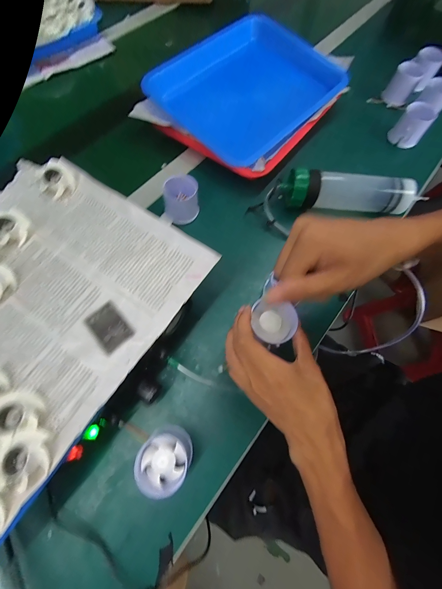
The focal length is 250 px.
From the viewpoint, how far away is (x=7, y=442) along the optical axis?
0.205 meters

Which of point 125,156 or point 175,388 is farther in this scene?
point 125,156

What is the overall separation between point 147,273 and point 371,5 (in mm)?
1021

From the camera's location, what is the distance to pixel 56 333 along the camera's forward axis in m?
0.254

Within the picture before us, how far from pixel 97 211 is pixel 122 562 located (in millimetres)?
388

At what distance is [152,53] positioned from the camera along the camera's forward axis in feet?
1.953

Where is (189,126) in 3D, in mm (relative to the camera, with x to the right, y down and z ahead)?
(-80, -425, 620)

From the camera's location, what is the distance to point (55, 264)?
281 millimetres

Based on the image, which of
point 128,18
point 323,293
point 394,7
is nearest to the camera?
point 323,293

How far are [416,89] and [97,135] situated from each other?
686mm

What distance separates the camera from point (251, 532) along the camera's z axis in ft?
1.360

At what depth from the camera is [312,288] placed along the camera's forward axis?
0.193m

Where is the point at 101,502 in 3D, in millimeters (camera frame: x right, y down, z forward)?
(-133, 232, 273)

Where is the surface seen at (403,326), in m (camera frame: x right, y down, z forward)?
(0.717, 0.126, 0.965)

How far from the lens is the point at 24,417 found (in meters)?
0.214

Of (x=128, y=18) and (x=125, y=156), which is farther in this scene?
(x=128, y=18)

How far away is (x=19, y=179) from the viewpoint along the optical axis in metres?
0.305

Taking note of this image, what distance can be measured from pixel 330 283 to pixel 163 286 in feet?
0.549

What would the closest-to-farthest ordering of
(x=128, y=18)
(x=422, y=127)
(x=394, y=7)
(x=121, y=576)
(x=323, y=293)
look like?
(x=323, y=293) → (x=121, y=576) → (x=422, y=127) → (x=394, y=7) → (x=128, y=18)

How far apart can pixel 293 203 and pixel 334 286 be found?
0.247m

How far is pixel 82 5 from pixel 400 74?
2.433 ft

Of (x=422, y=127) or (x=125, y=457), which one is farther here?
(x=422, y=127)

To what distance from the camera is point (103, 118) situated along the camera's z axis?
0.442 metres
